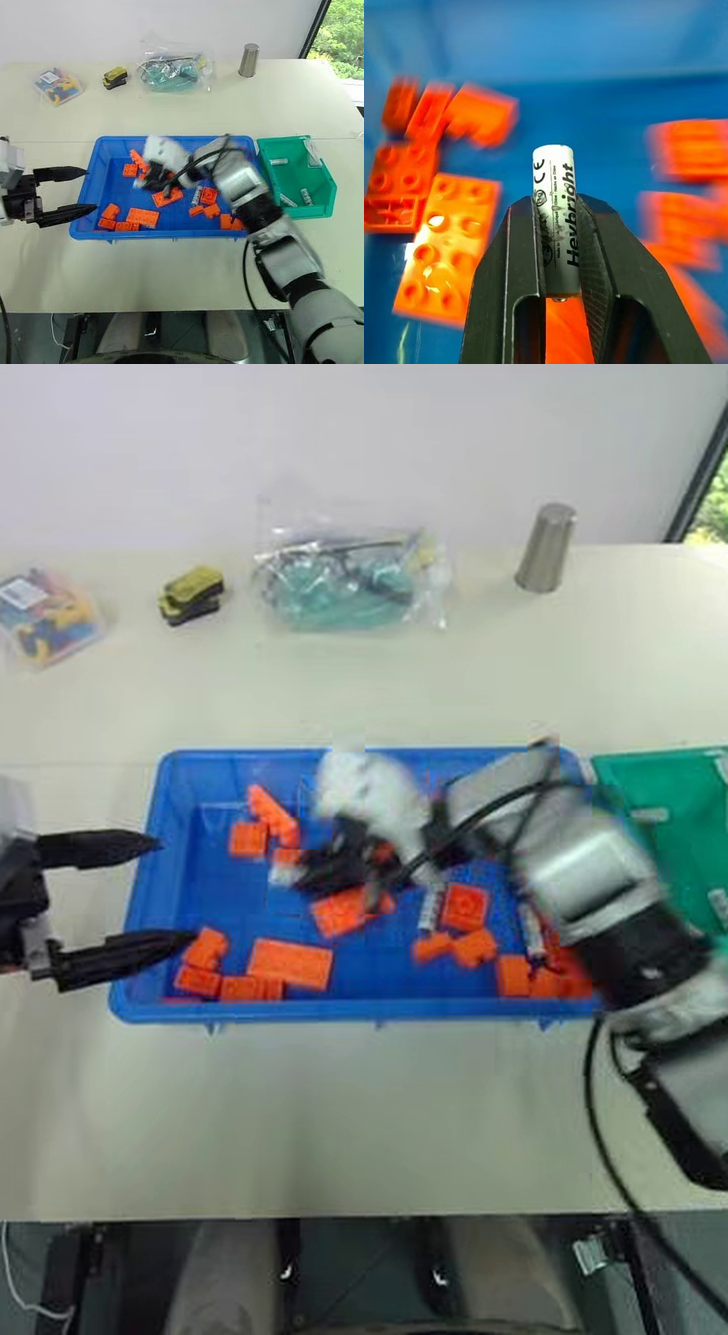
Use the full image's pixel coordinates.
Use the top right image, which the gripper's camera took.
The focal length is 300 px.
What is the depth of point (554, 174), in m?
0.10
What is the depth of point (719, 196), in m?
0.14
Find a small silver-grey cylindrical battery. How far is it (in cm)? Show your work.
Position in the image: (555, 212)
Endpoints: (553, 144), (559, 300)
Apparent size = √((559 − 553)² + (300 − 144)²) = 156 px
Physical size ≈ 5.3 cm
Depth = focal length × physical size / apparent size = 300 × 5.3 / 156 = 10.2 cm
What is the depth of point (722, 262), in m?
0.13
